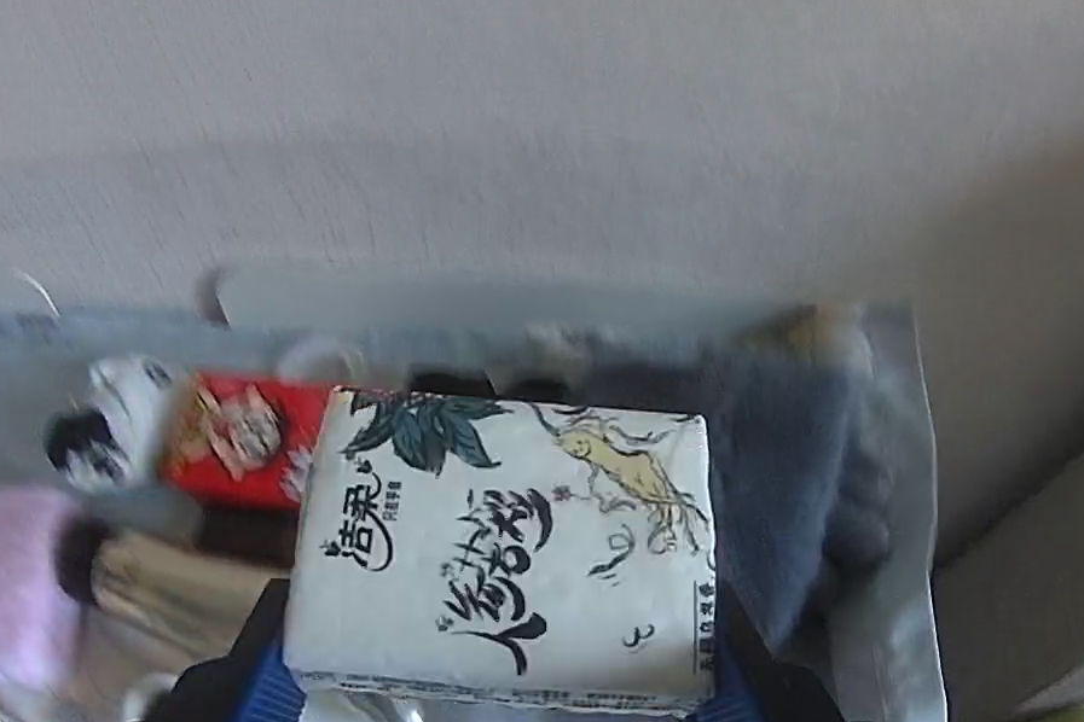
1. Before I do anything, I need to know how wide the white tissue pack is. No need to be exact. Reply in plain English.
Around 0.06 metres, I'd say.
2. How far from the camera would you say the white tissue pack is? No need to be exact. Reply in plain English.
Around 0.10 metres.
